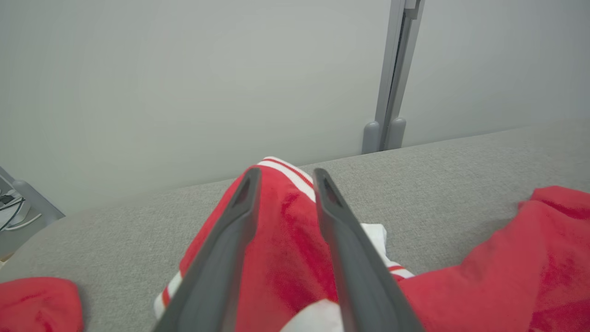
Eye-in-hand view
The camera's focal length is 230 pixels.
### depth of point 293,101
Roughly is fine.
Roughly 51 cm

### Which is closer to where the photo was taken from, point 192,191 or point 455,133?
Point 192,191

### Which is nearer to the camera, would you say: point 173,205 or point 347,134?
Point 173,205

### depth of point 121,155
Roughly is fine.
Roughly 54 cm

